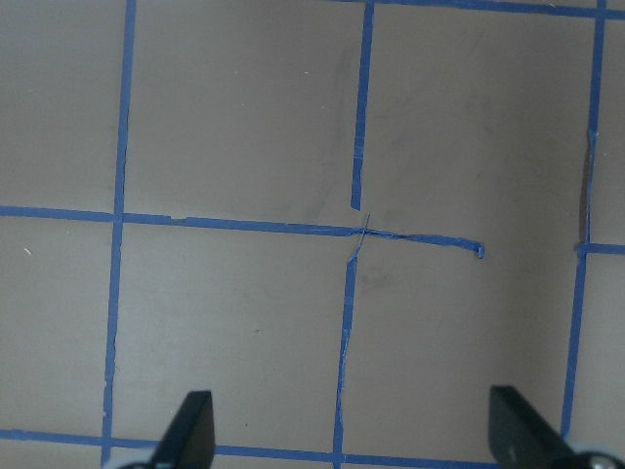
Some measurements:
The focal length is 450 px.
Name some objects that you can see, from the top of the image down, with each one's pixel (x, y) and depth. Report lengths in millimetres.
- blue tape: [5, 211]; 462 mm
- blue tape: [596, 248]; 459 mm
- blue tape: [10, 434]; 472 mm
- blue tape: [116, 443]; 473 mm
- blue tape: [230, 450]; 472 mm

